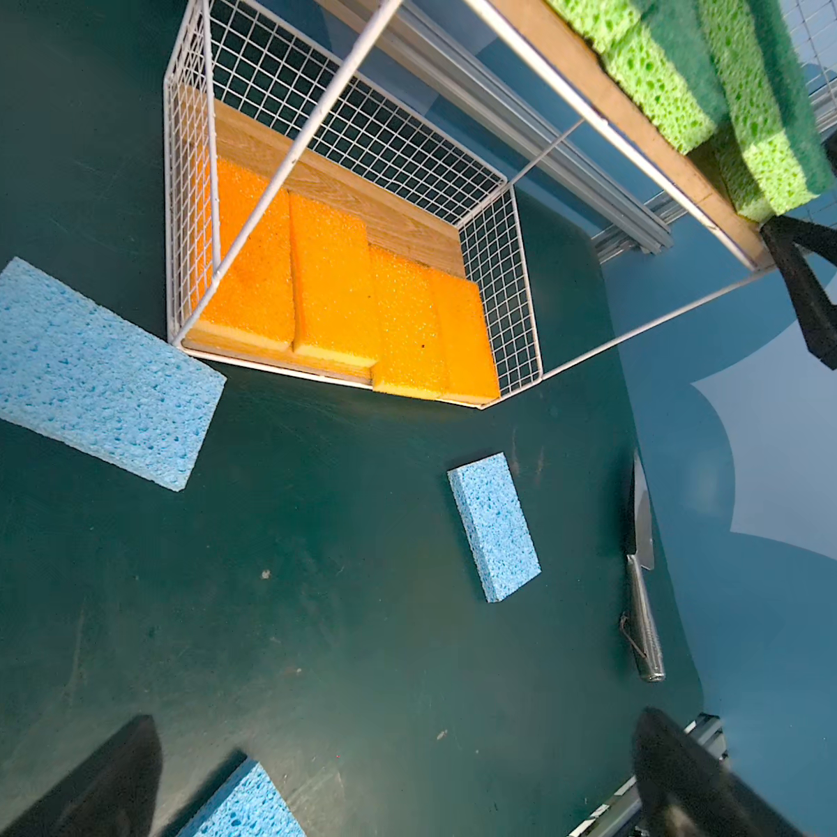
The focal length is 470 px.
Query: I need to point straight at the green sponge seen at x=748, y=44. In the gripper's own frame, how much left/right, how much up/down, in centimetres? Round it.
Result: Move the gripper 14 centimetres to the right and 14 centimetres up.
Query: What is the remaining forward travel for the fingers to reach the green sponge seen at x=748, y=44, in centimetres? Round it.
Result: Roughly 17 centimetres.
